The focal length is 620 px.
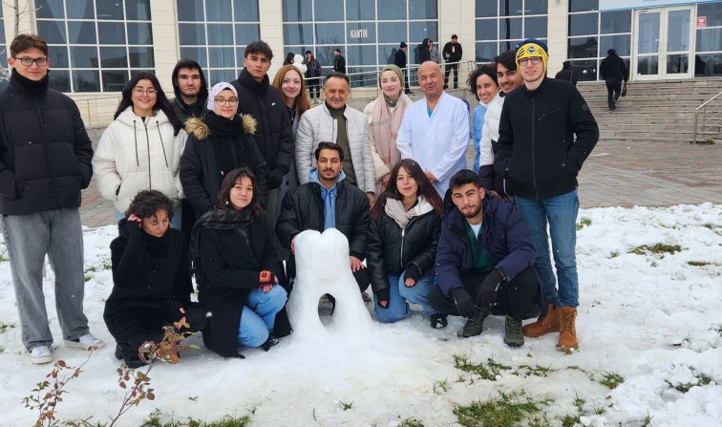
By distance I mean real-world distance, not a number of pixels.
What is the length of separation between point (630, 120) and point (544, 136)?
53.5 ft

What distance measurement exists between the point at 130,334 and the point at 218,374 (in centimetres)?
65

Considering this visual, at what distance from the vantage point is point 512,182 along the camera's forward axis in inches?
165

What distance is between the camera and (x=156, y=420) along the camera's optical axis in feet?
10.8

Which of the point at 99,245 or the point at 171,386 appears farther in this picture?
the point at 99,245

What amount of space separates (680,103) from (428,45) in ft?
28.7

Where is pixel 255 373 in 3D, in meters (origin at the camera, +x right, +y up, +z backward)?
(-0.64, -0.96, -3.80)

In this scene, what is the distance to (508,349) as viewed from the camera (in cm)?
411

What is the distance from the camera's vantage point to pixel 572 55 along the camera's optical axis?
911 inches

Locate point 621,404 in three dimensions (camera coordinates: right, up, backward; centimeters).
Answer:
(139, -101, -332)

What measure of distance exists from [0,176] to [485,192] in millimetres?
3090

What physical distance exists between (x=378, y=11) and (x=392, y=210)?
820 inches

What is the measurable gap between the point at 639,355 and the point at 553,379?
2.21 ft

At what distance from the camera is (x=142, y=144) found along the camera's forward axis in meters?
4.30

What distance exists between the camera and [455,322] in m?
4.61

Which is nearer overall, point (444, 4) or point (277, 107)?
point (277, 107)

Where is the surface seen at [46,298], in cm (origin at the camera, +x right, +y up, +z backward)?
(-276, -74, -553)

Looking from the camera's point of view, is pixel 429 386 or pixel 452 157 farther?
pixel 452 157

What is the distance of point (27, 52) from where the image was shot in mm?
3759

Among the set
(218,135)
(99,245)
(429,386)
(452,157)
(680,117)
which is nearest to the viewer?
(429,386)

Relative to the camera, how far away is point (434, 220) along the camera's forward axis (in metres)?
4.62

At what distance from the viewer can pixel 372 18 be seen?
78.7ft

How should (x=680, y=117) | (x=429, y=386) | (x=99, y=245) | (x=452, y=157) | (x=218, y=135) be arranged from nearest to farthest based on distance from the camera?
(x=429, y=386), (x=218, y=135), (x=452, y=157), (x=99, y=245), (x=680, y=117)
